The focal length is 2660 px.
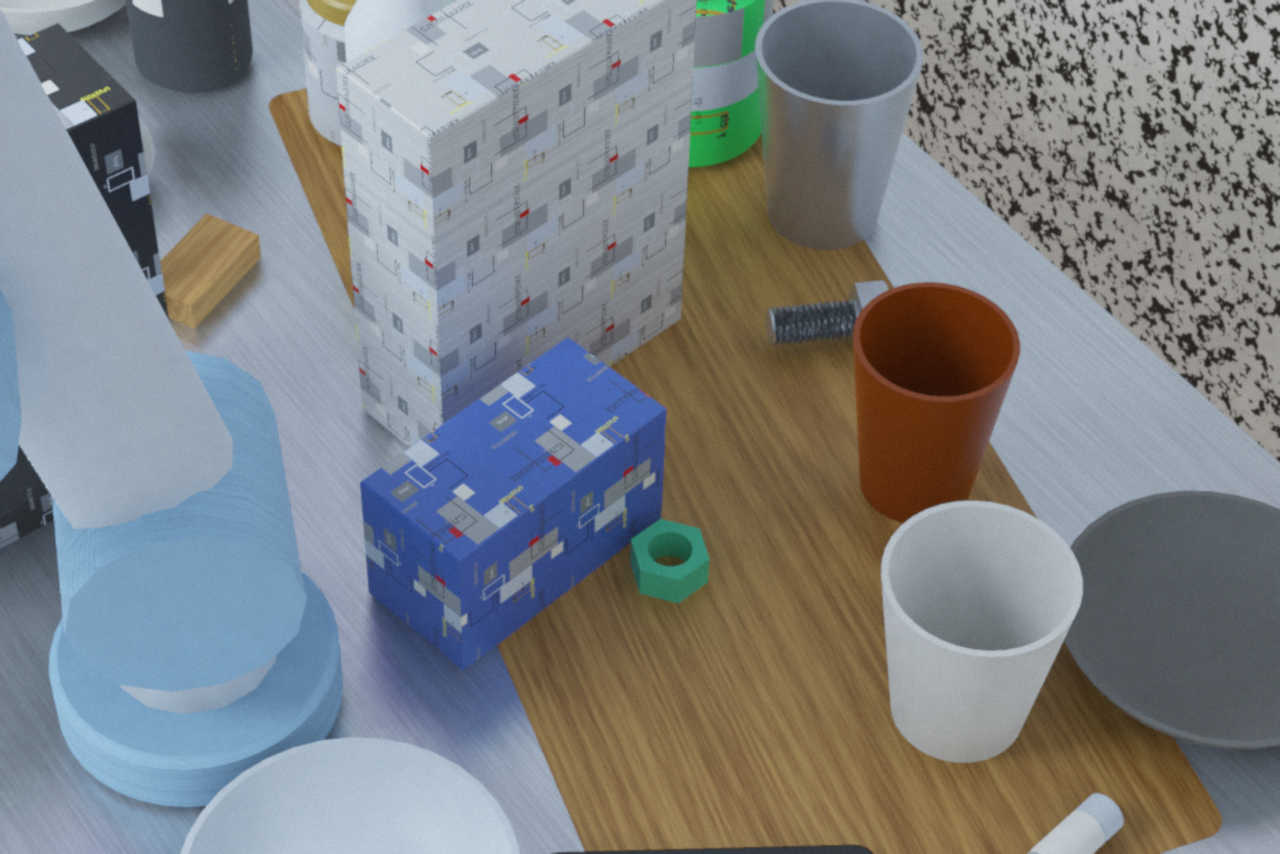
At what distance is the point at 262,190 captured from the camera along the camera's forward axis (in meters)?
1.39

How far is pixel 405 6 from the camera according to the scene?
1.27m

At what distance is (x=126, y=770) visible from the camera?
1.11m

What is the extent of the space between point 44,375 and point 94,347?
0.02m

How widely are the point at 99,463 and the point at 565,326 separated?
1.037 feet

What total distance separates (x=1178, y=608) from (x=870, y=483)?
0.495 ft

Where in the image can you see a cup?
[832,139]

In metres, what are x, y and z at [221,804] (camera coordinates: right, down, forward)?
(-0.172, 0.155, 1.091)

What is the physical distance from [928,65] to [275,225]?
73.0cm

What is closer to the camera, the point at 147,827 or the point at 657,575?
the point at 147,827

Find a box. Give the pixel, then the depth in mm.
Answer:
[513, 501], 1143 mm

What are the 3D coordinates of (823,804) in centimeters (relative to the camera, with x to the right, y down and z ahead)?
(7.8, 16.1, 113.4)

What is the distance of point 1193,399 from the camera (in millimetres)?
1301

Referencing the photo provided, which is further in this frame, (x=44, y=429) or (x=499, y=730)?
(x=499, y=730)

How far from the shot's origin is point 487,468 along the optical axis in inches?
45.48

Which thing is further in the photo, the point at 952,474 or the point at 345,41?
the point at 345,41

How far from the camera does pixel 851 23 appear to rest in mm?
1339

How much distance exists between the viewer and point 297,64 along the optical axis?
1.46 metres

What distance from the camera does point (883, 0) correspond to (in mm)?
1971
